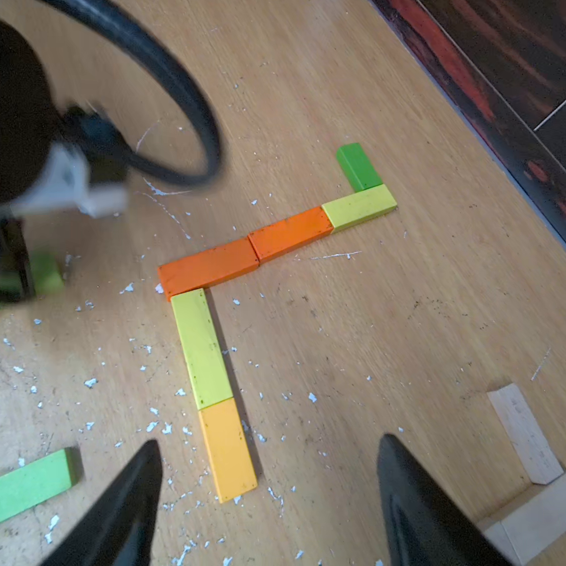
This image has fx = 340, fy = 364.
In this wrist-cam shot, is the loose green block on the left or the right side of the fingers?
left
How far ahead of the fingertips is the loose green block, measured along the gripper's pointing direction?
6.7cm
